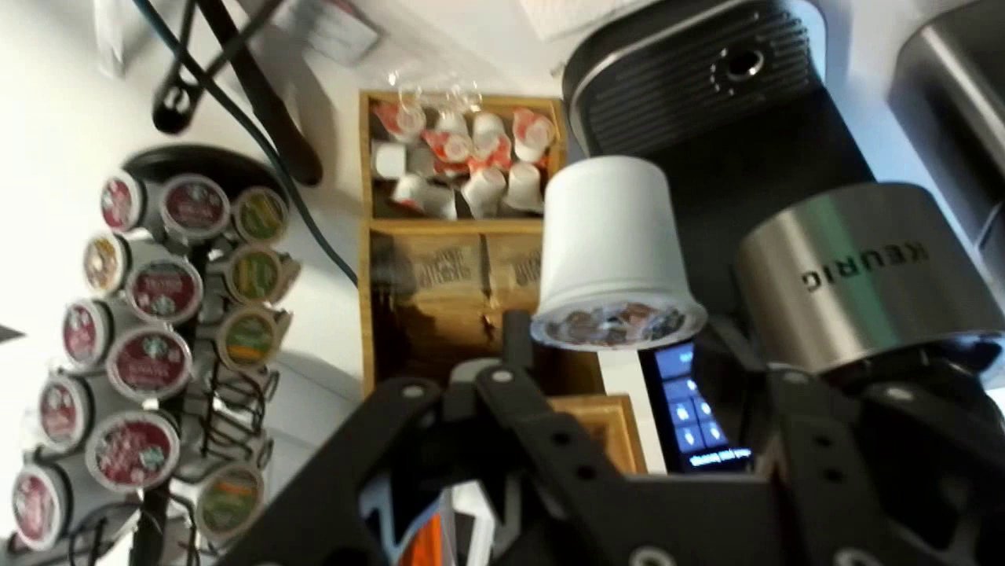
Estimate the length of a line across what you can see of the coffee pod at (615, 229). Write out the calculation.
Actual size: about 6.0 cm
Opposite edges: (613, 155), (620, 349)
Size in pixels = sqrt((620 - 613)^2 + (349 - 155)^2) = 194 px
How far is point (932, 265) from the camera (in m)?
0.282
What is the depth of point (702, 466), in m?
0.393
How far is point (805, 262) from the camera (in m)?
0.305
